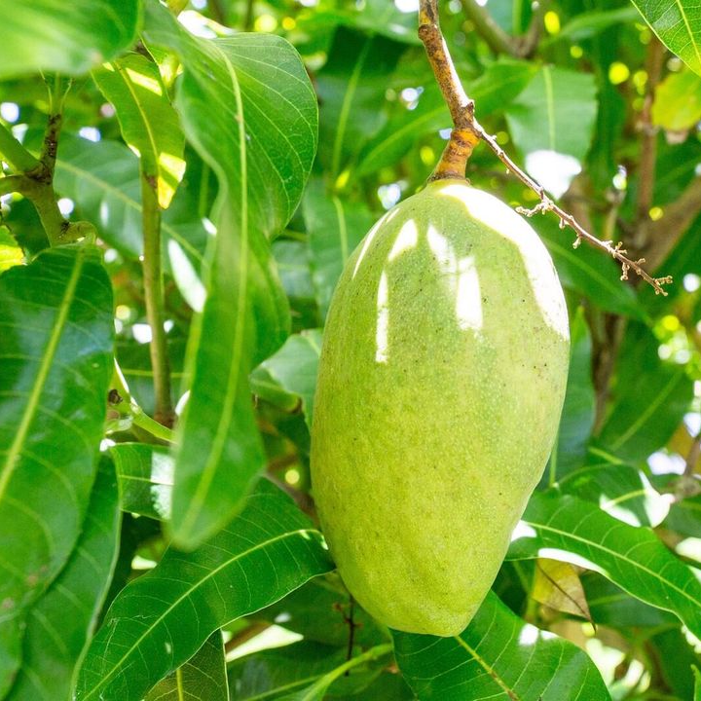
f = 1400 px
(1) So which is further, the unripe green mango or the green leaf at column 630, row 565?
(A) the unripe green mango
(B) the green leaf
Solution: B
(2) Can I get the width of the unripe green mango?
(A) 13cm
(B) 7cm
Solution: B
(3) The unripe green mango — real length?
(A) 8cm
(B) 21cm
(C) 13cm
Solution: C
